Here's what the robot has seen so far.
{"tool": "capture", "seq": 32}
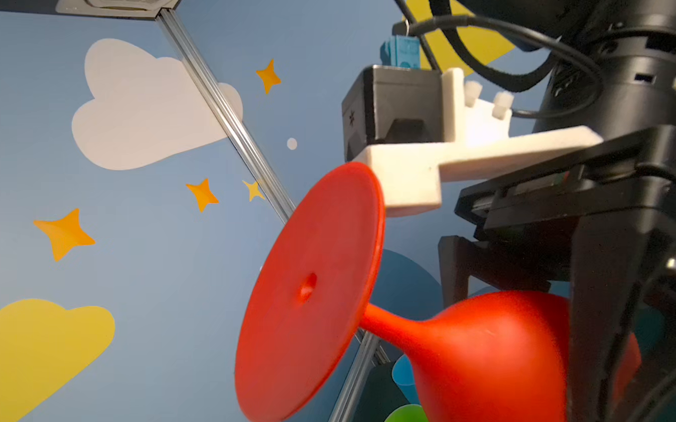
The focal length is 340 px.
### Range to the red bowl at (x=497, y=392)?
about 11 cm

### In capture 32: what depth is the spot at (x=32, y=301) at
about 40 cm

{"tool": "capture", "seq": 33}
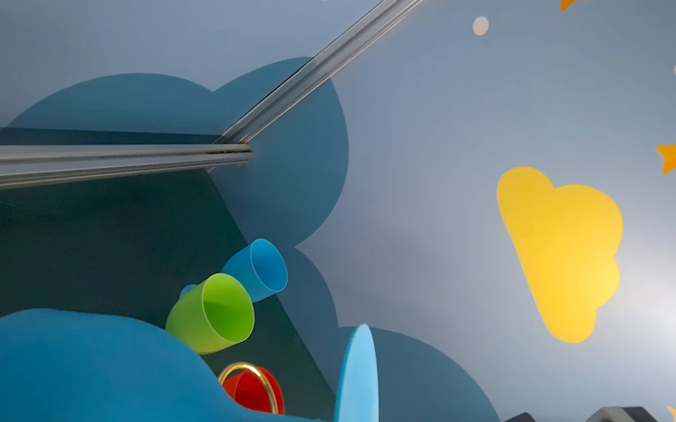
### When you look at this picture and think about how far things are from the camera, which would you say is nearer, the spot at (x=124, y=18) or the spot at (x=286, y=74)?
the spot at (x=124, y=18)

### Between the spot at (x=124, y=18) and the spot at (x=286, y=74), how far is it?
about 36 cm

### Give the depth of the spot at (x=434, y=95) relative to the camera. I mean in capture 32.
about 13 cm

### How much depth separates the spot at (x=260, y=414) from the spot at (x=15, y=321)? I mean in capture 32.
about 29 cm

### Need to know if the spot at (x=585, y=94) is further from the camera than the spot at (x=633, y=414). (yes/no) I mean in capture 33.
yes

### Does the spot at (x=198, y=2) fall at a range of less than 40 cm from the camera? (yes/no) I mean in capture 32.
no

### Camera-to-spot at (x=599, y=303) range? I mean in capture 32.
about 11 cm

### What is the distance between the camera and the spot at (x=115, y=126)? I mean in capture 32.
about 59 cm

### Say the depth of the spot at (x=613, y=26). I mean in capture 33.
about 59 cm

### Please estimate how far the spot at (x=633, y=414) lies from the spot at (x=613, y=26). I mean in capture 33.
about 55 cm

